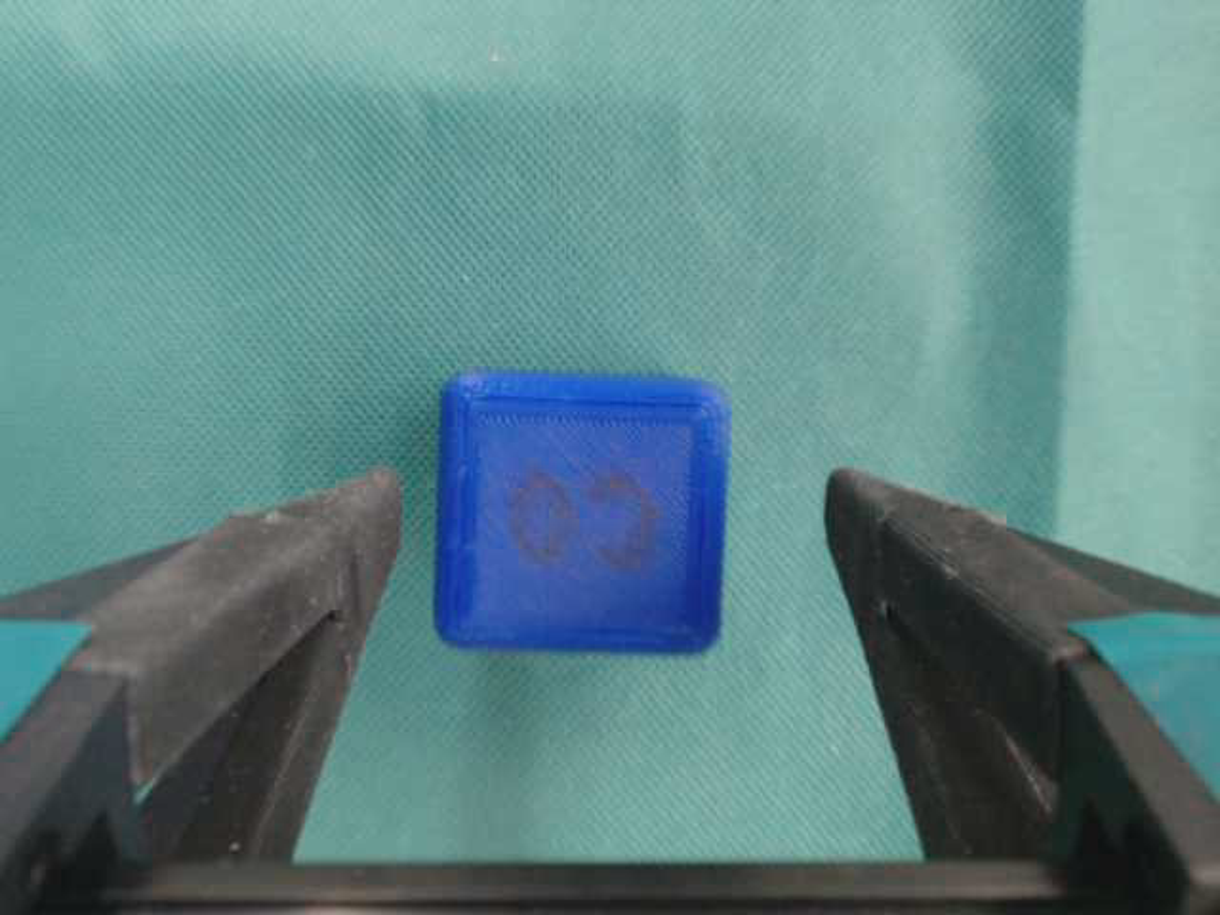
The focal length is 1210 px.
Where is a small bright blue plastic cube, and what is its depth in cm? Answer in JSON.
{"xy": [582, 481], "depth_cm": 16.2}
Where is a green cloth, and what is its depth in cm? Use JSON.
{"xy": [921, 223], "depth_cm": 20.4}
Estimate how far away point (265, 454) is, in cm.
20.2
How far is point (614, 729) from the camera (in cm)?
20.6
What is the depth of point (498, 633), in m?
0.16
